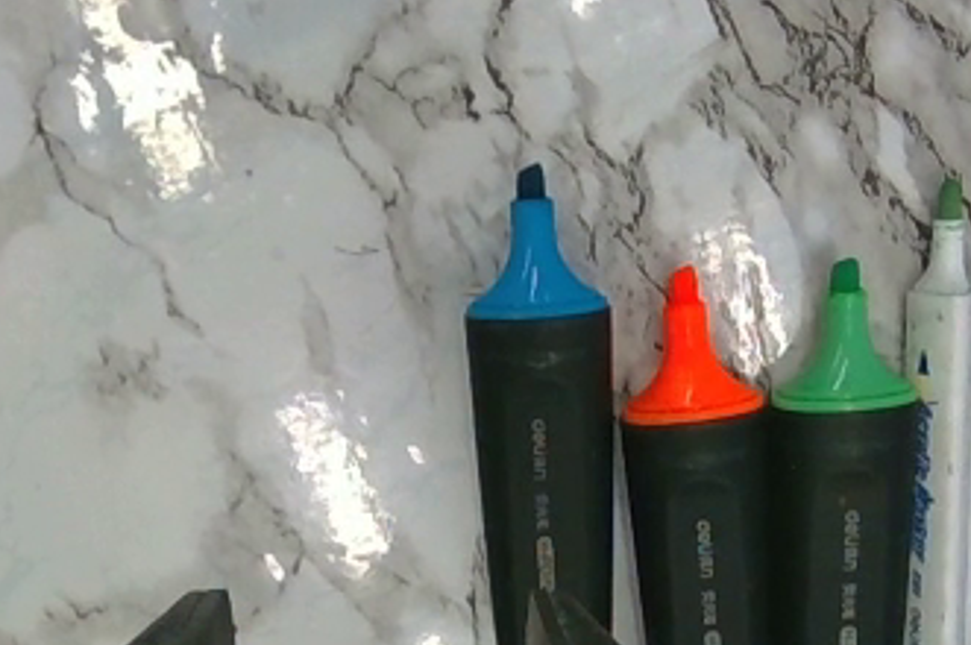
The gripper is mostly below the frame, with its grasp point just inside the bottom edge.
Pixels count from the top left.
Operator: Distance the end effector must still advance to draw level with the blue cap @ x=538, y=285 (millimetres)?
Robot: 80 millimetres.
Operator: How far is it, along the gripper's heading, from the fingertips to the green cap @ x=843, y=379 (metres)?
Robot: 0.067 metres.
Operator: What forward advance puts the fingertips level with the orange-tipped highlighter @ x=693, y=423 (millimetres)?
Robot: 63 millimetres.
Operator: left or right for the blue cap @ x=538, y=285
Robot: Right.
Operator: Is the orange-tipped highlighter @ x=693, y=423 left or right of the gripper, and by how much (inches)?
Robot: 2.2 inches to the right.
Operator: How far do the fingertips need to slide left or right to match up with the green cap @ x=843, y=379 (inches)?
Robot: 3.3 inches to the right.
